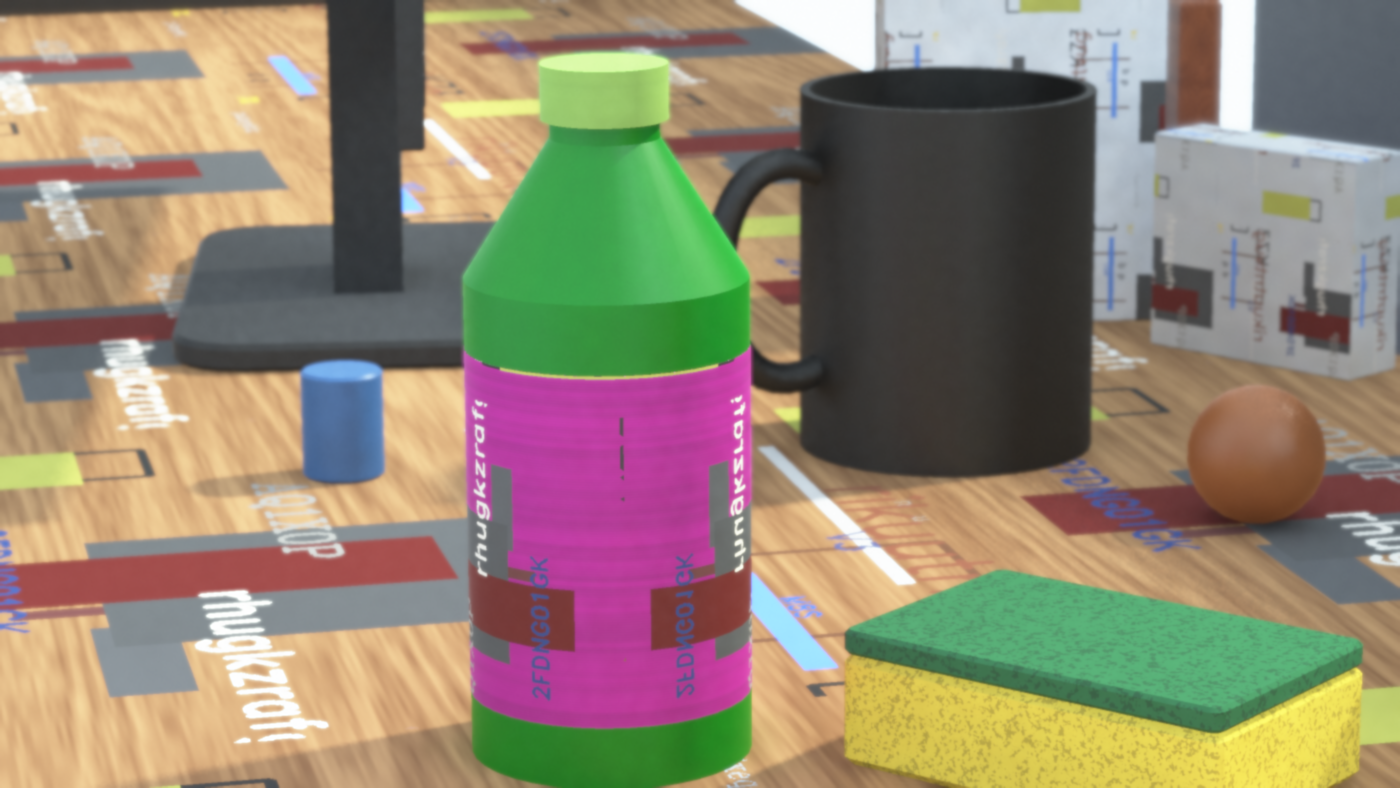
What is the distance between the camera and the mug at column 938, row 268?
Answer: Roughly 116.4 cm.
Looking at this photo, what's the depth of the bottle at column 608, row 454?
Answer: Depth: 88.3 cm.
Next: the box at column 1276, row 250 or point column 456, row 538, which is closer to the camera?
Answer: Point column 456, row 538 is closer.
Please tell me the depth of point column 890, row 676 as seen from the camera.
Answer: Point column 890, row 676 sits about 90.4 cm away.
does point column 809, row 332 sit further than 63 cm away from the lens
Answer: yes
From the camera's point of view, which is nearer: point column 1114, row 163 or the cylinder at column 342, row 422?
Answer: Looks like the cylinder at column 342, row 422.
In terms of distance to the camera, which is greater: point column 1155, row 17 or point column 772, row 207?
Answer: Point column 772, row 207 is the more distant one.
